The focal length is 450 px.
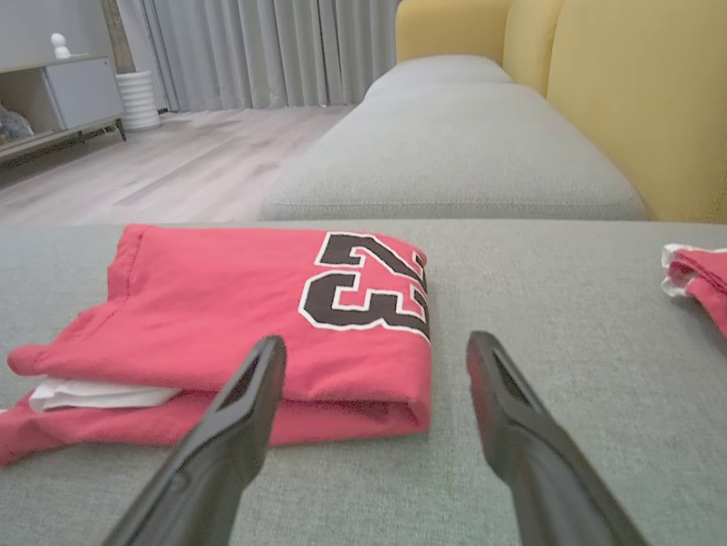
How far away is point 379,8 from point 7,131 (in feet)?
7.951

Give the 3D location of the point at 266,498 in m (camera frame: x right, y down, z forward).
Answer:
(-0.040, 0.092, 0.176)

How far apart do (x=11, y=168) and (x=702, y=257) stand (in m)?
3.098

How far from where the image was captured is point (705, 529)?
153mm

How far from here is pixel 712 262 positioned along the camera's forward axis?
245 mm

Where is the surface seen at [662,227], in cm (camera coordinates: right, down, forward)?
(27.1, -4.1, 40.4)

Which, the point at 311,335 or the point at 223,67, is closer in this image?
the point at 311,335

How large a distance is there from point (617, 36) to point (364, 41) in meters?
2.902

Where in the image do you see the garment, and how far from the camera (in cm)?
(223, 311), 24.1 cm

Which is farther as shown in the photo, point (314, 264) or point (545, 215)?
point (545, 215)

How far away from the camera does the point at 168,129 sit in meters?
3.192

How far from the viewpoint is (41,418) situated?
19.8 cm

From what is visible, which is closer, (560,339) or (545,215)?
(560,339)

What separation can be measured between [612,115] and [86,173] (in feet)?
7.630

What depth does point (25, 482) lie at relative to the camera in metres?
0.192

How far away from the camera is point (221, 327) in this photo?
0.749 ft

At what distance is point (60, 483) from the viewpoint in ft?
0.624

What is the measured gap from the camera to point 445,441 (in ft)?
0.634
